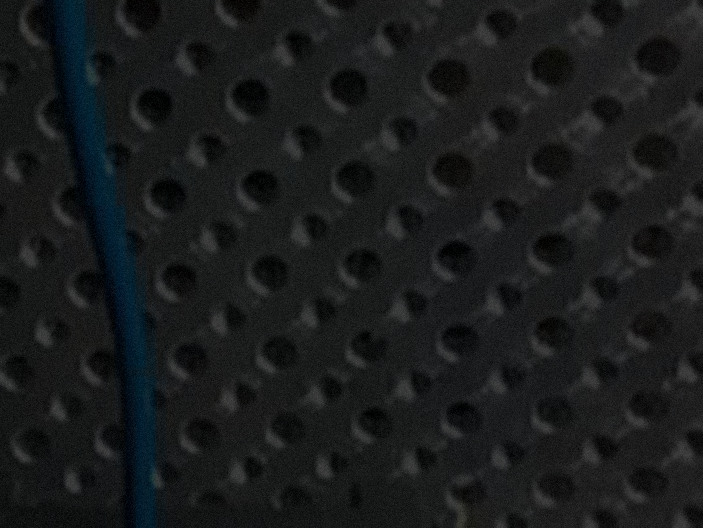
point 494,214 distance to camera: 0.33 m
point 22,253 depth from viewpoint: 0.33 m
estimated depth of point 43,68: 0.31 m
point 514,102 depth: 0.32 m
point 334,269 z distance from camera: 0.33 m
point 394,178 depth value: 0.32 m
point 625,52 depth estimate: 0.31 m
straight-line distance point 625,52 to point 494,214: 0.04 m
